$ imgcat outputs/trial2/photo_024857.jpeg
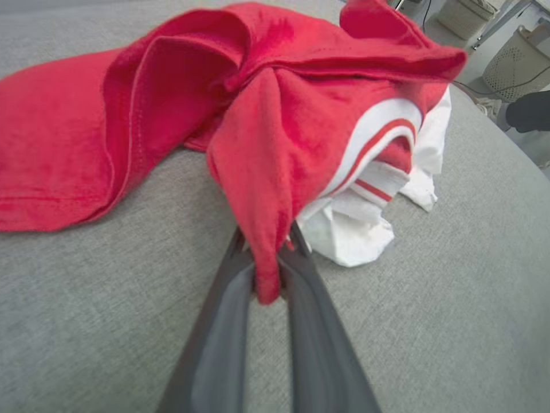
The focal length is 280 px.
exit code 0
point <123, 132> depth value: 13 centimeters
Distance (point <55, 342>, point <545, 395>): 30 centimeters
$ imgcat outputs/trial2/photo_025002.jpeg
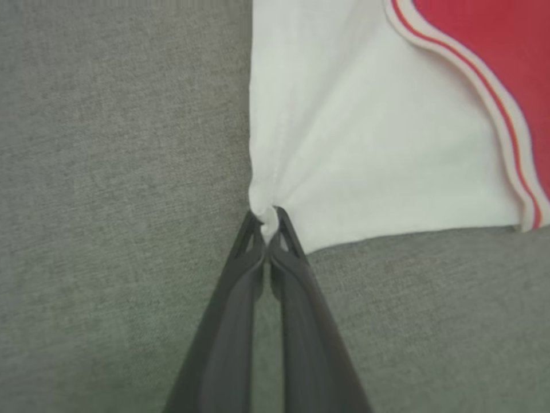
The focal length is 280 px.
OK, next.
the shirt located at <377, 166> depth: 12 centimeters
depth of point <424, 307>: 12 centimeters
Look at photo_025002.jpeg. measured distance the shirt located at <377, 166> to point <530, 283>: 8 centimeters
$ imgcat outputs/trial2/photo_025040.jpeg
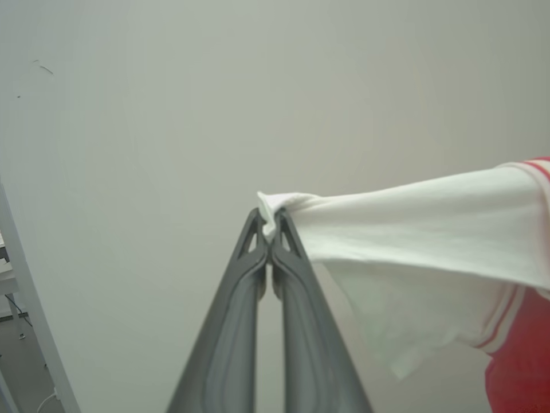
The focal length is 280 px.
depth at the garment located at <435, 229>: 12 centimeters
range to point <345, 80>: 38 centimeters
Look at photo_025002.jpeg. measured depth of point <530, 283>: 12 centimeters
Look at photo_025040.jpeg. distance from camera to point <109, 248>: 41 centimeters
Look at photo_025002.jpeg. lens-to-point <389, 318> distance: 12 centimeters
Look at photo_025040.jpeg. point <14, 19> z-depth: 32 centimeters
